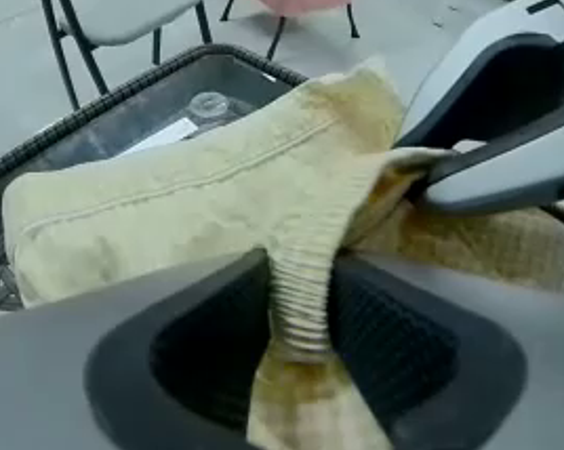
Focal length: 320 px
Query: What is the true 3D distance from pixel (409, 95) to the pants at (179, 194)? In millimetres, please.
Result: 1437 millimetres.
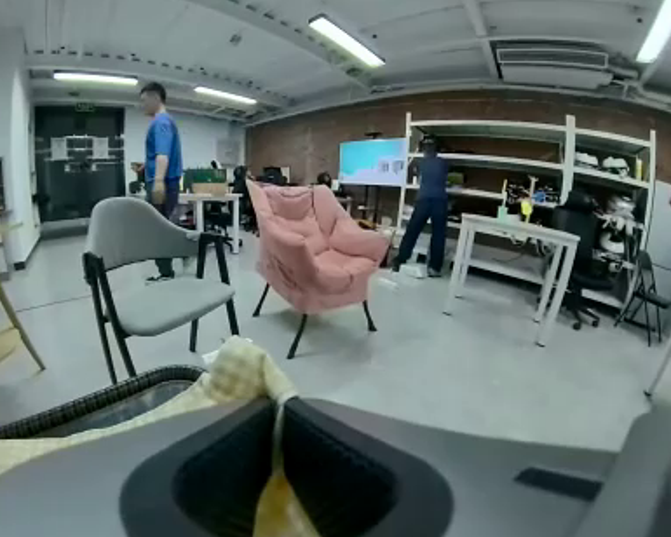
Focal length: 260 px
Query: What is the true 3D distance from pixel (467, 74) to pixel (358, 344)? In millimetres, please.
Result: 4323 millimetres.
